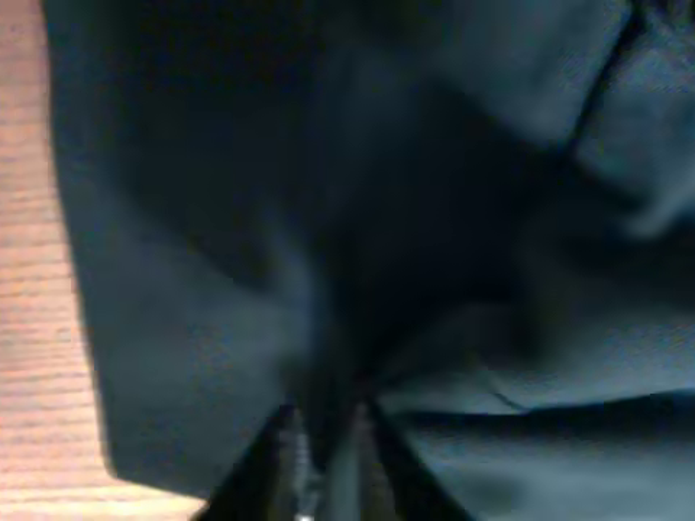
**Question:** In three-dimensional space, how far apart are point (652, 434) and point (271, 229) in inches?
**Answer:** 5.6 inches

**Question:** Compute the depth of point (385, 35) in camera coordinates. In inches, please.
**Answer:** 4.0 inches

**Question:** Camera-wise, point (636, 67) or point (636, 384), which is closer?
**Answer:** point (636, 67)

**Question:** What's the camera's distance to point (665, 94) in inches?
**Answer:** 4.5 inches

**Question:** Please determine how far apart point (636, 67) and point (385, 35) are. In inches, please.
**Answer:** 2.3 inches

